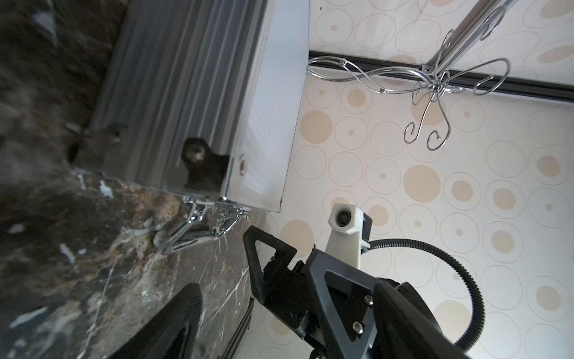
Prompt: Pick the farther one: the spot at (190, 289) or the spot at (131, 204).
Response: The spot at (131, 204), it's more distant.

Prompt: closest to cam between the spot at (517, 325) and the spot at (158, 279)?
Response: The nearer one is the spot at (158, 279).

Prompt: Does the spot at (460, 101) fall at a range of less than 30cm from the camera?
Response: no

